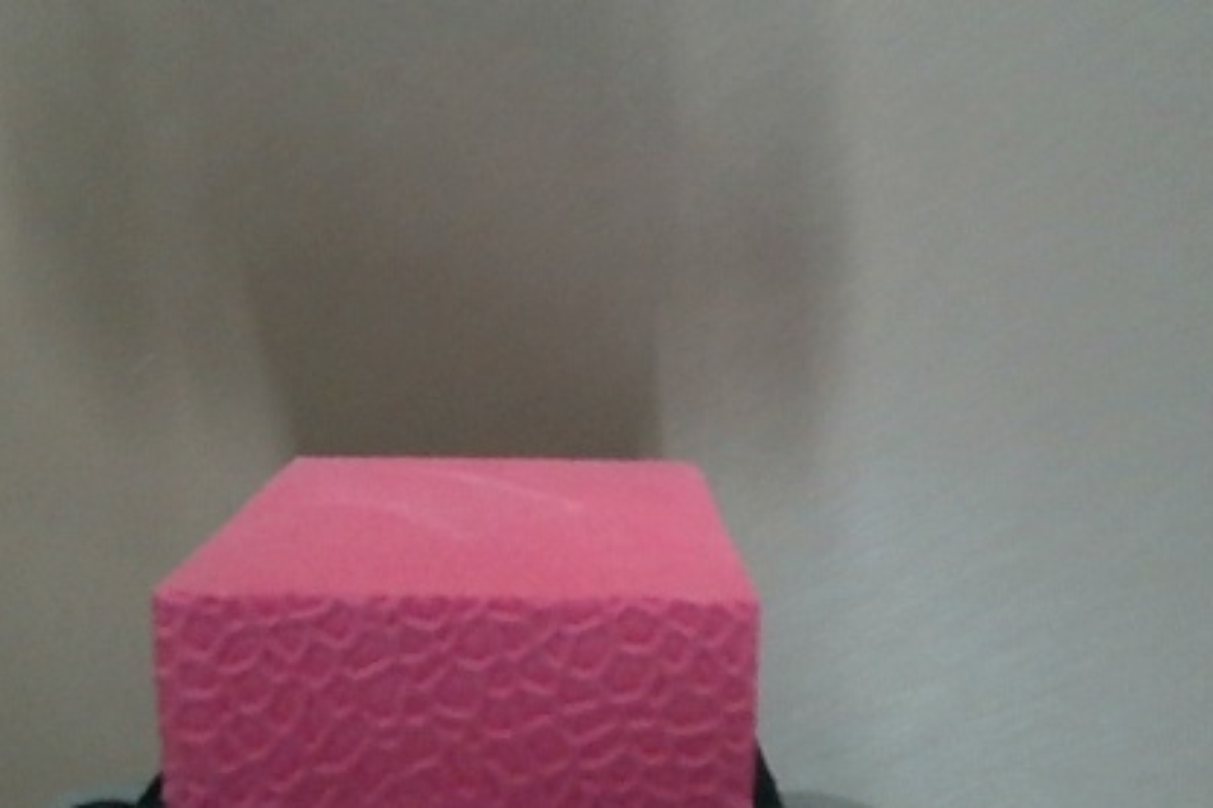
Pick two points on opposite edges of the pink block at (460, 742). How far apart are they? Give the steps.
Physical size ~ 5.5 cm
Endpoints: (164, 742), (753, 742)
Size in pixels = 753 - 164 = 589 px
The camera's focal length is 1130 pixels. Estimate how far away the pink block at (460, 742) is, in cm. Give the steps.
Depth = focal length * physical size / size in pixels = 1130 * 5.5 / 589 = 10.6 cm
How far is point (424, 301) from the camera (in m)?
0.20
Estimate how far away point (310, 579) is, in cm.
10.5
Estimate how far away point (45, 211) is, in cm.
20.6
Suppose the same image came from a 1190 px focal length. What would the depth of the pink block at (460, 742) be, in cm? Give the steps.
Depth = focal length * physical size / size in pixels = 1190 * 5.5 / 589 = 11.1 cm
